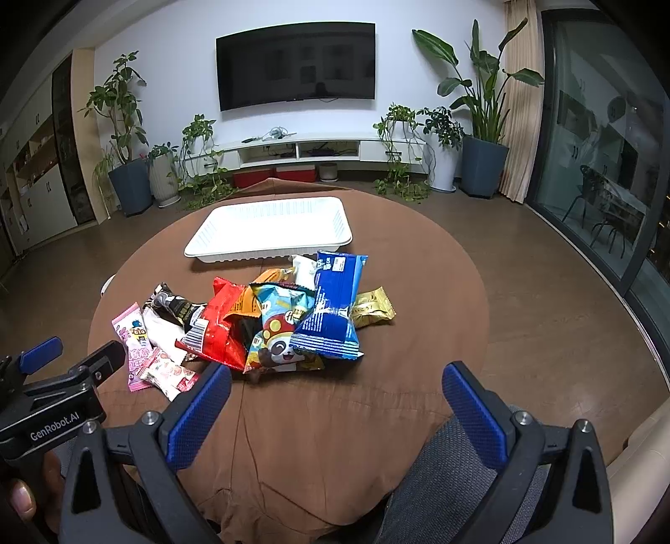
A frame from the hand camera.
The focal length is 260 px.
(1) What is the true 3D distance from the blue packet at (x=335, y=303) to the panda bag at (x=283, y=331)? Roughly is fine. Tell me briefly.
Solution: roughly 5cm
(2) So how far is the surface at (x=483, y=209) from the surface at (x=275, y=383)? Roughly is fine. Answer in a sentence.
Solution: The distance is about 233cm.
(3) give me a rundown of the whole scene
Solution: A pile of colorful snack packets sits on a round table with a brown cover, next to an empty white tray. Behind it is a living room with a wall-mounted TV, a low white cabinet and several potted plants. Black gripper parts with blue pads show in the foreground.
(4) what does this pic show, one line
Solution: A gripper's view of assorted snack packets and a white tray on a brown-covered round table in a living room.
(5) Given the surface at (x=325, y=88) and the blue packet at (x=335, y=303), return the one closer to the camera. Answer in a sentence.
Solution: It's the blue packet at (x=335, y=303).
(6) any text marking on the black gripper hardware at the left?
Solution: Yes, it has "GenrobotAI" printed on it in white.
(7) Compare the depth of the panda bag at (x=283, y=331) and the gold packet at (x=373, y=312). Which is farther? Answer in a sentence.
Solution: The gold packet sits farther back.
